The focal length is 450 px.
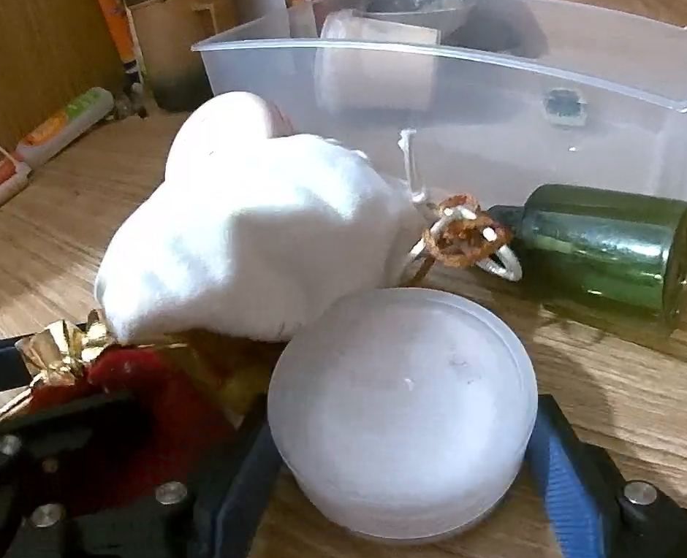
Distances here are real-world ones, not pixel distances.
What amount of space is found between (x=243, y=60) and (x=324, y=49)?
57 millimetres

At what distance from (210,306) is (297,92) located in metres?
0.137

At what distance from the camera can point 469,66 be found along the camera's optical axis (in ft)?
0.451

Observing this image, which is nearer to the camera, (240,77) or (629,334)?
(629,334)

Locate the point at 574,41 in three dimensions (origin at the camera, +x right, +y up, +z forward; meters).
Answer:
(0.140, 0.152, 0.228)

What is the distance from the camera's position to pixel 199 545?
6.5 centimetres

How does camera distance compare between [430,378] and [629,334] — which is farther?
[629,334]

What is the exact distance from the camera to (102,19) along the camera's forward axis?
0.385 meters

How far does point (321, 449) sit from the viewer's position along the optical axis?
3.57 inches

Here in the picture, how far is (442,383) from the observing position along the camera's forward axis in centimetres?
9.7

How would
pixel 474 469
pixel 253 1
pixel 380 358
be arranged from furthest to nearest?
pixel 253 1 → pixel 380 358 → pixel 474 469

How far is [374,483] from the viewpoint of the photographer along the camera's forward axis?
8.3 cm

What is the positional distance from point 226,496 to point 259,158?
88 mm

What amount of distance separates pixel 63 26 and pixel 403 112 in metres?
0.418

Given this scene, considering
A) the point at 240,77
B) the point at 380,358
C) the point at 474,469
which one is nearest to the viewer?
the point at 474,469

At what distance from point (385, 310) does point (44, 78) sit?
456 mm

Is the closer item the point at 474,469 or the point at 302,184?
the point at 474,469

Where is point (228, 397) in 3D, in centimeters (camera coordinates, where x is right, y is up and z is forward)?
(-3.5, -3.5, 13.0)

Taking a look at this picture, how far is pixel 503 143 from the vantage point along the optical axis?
0.152m

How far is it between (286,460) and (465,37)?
29.7 centimetres

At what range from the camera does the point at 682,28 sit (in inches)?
6.96

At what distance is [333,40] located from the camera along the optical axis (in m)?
0.166

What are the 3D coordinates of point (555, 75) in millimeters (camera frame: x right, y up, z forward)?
(64, 64, 119)
